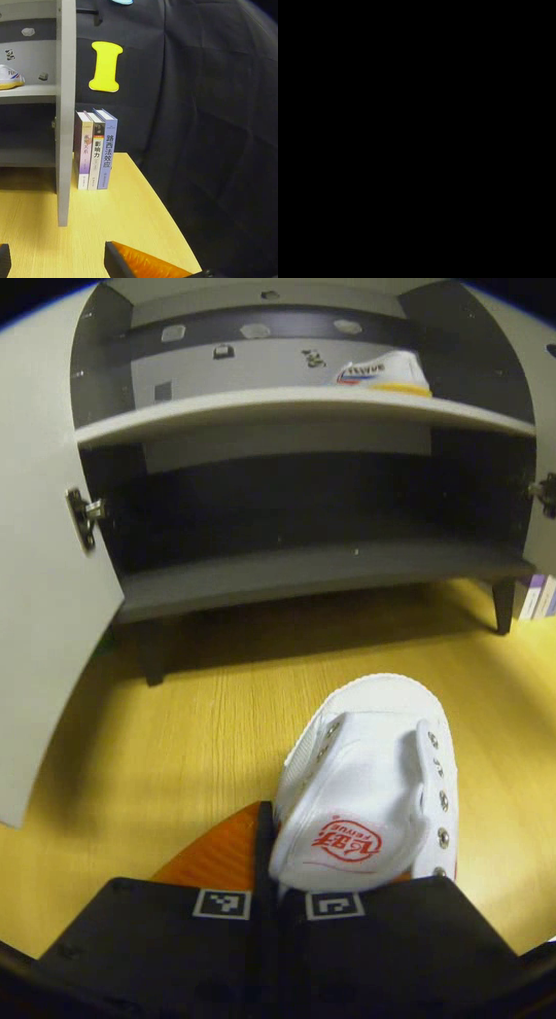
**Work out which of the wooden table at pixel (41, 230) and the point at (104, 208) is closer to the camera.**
the wooden table at pixel (41, 230)

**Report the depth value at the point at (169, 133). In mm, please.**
1074 millimeters

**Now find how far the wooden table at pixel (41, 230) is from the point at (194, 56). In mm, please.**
1048 millimeters

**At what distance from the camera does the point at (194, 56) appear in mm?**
882 millimeters

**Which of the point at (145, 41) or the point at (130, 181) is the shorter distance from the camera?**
the point at (130, 181)

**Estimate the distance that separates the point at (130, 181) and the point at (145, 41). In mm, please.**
817 millimeters

